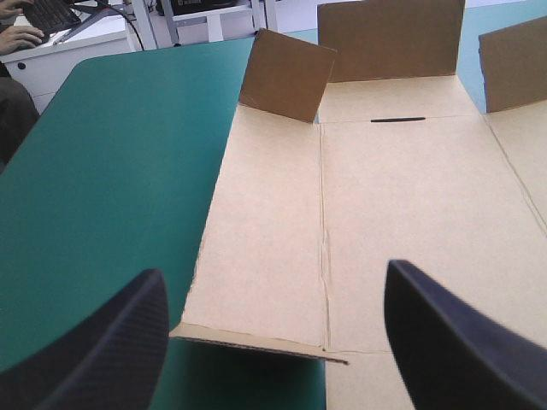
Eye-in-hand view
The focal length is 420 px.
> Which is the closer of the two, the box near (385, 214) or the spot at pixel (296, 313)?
the spot at pixel (296, 313)
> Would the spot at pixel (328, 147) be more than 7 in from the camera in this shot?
yes
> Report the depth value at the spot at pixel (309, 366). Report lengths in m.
~0.279 m
